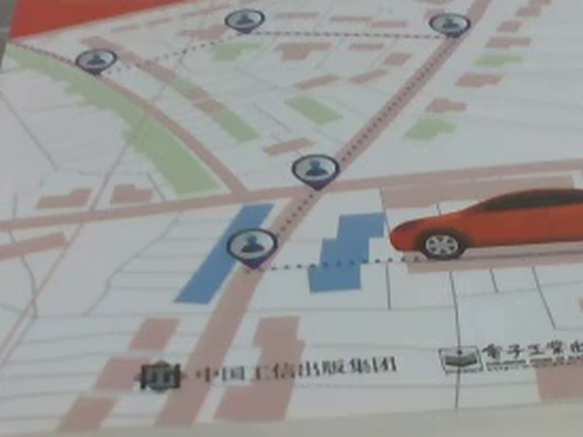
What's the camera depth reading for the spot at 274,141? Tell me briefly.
Roughly 29.5 centimeters from the viewpoint.
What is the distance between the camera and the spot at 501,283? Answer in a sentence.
It's 25.2 centimeters away.
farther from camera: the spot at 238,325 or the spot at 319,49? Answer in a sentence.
That's the spot at 319,49.
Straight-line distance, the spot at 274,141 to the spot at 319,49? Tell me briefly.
approx 4.2 centimeters
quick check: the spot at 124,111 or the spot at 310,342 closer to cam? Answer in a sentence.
The closer one is the spot at 310,342.
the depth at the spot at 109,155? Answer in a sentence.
It's 29.4 centimeters away.
